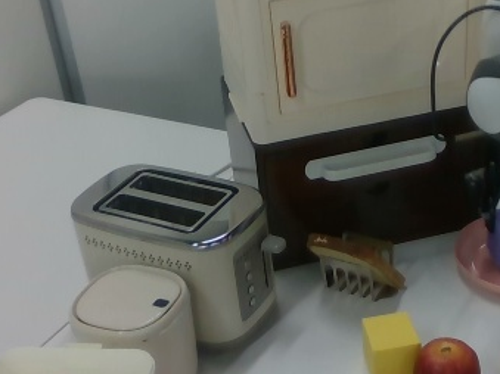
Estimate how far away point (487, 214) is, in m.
1.253
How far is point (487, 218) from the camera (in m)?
1.258
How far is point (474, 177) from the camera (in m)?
1.210
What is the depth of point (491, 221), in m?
1.261
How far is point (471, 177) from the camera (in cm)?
120.8
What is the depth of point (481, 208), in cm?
123.6
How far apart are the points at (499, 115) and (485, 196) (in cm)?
27.9
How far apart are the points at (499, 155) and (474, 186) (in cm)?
5.8
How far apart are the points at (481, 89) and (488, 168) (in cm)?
22.7
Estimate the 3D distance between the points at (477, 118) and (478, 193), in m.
0.218
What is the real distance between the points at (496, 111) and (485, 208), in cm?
28.1
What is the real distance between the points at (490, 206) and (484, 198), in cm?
1.9
